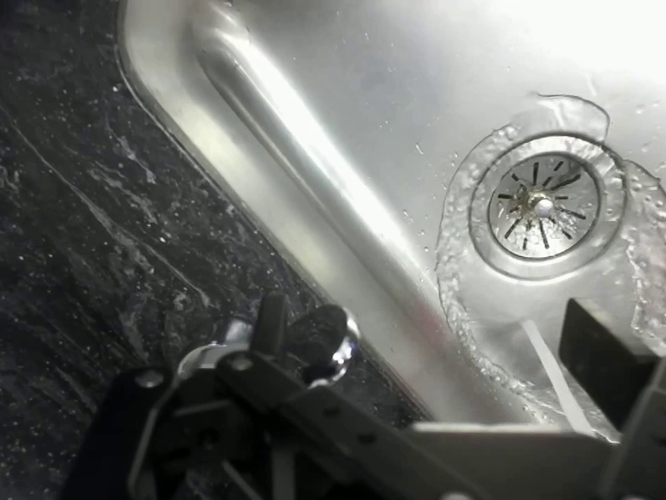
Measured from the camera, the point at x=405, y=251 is 15 inches away.
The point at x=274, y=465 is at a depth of 4 inches.
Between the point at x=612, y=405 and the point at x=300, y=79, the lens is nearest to the point at x=612, y=405.
